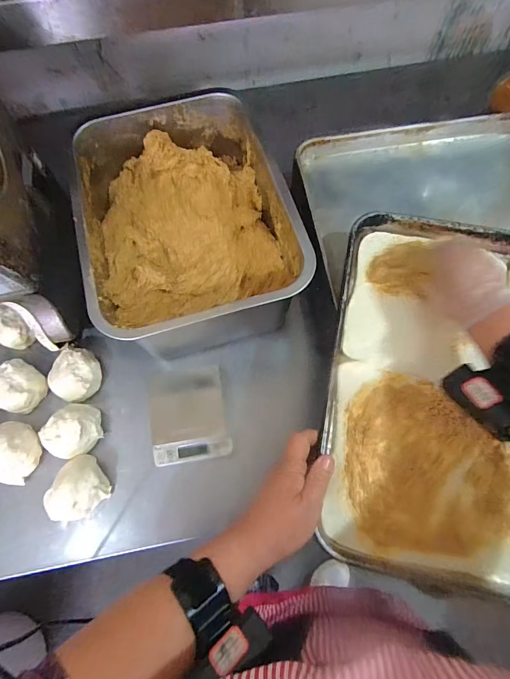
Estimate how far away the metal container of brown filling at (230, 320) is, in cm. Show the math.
Edge pixels: (195, 95), (193, 353)
Real size ≈ 36.6 cm
Size in pixels = √((195 - 193)² + (353 - 95)²) = 258 px
Focal length ≈ 370 px
Distance = focal length · real size / size in pixels = 370 · 36.6 / 258 = 52.5 cm
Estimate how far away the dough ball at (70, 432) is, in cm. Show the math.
Edge pixels: (38, 433), (103, 433)
Real size ≈ 8.8 cm
Size in pixels = 103 - 38 = 65 px
Distance = focal length · real size / size in pixels = 370 · 8.8 / 65 = 50.1 cm
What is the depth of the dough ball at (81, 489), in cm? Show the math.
Edge pixels: (48, 518), (101, 468)
Real size ≈ 9.1 cm
Size in pixels = √((101 - 48)² + (518 - 468)²) = 73 px
Distance = focal length · real size / size in pixels = 370 · 9.1 / 73 = 46.1 cm
